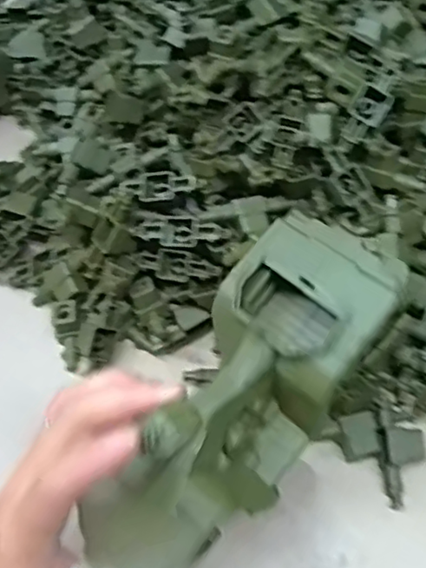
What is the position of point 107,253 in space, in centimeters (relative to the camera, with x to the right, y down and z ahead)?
(-7.1, -2.1, 43.3)

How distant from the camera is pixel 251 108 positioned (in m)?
0.424

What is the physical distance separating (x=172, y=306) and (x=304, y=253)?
0.168m

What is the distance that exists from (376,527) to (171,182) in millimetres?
257

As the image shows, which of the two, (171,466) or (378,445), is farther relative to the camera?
(378,445)

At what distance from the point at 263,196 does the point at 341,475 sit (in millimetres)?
187

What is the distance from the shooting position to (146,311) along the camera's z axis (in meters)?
0.435

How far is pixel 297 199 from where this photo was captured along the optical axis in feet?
1.403

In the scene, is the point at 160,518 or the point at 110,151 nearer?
the point at 160,518

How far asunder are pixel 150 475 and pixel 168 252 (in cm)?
19.5

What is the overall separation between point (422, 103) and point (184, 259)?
193 millimetres

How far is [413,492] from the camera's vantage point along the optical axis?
0.371 metres

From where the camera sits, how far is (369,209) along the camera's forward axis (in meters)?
0.401

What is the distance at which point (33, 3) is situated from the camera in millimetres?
666

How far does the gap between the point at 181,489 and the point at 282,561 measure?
0.138 m

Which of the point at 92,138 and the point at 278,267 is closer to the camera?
the point at 278,267

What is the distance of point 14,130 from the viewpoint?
596 mm

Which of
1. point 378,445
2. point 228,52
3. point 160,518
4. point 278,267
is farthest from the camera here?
point 228,52

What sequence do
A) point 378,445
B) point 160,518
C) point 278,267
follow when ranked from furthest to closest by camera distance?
point 378,445
point 278,267
point 160,518

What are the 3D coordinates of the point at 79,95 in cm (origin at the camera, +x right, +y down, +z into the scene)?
(-11.5, -16.4, 54.7)

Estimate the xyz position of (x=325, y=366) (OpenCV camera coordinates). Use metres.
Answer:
(0.048, 0.035, 0.263)

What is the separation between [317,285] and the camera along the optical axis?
0.279 metres

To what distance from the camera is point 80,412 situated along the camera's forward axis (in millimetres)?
276
